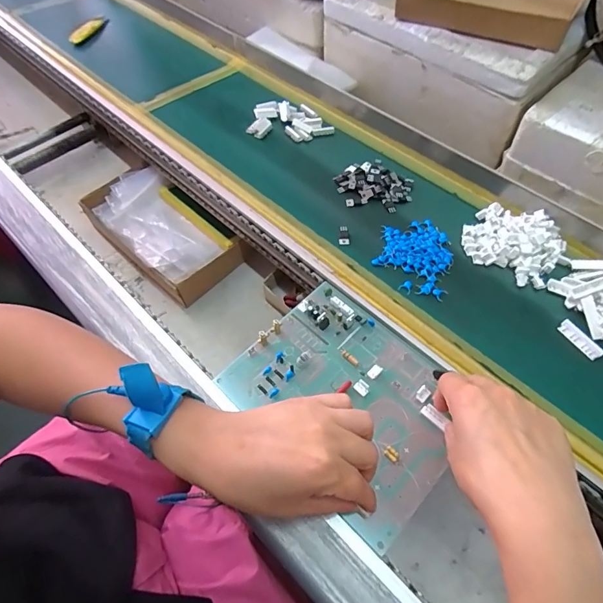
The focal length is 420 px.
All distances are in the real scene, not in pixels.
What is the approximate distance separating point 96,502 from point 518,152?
1.957ft

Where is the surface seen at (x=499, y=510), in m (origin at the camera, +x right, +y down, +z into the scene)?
(0.105, 0.111, 0.223)

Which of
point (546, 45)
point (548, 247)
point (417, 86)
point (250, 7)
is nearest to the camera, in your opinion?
point (548, 247)

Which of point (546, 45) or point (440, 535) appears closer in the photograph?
point (440, 535)

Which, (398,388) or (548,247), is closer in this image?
(398,388)

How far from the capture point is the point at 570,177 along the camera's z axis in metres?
0.462

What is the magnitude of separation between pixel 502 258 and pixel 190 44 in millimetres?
612

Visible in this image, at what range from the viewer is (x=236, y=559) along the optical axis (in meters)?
0.408

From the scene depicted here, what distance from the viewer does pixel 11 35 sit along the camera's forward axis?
28.62 inches

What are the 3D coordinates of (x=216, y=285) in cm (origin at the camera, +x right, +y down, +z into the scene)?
(-10.9, -2.1, 54.3)

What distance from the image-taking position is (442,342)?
14.51 inches

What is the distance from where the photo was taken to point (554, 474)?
230 mm

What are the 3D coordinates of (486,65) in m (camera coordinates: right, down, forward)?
(0.212, -0.270, 0.467)

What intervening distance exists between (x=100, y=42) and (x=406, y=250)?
62.0 cm

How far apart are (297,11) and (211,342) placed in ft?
1.672

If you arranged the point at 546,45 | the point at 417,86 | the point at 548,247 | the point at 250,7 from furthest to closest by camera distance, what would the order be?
the point at 250,7 > the point at 417,86 > the point at 546,45 > the point at 548,247

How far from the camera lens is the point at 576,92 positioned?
46.8cm

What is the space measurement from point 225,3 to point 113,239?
47.8 cm

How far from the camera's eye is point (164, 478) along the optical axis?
511 millimetres

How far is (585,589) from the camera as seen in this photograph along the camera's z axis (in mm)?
199

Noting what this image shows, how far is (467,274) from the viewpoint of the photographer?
1.321 feet

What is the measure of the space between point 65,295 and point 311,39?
52.1cm

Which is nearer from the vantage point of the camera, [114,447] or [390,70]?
[114,447]
